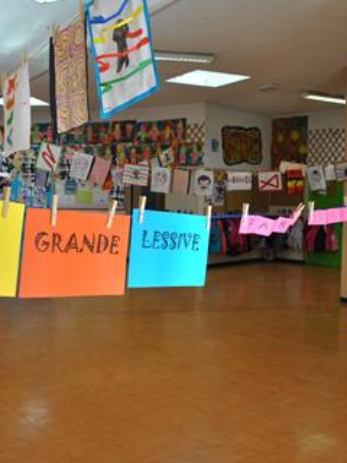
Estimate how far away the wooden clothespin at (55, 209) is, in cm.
238.4
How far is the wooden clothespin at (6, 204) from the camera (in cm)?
225.3
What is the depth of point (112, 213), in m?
2.54
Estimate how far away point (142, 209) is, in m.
2.65
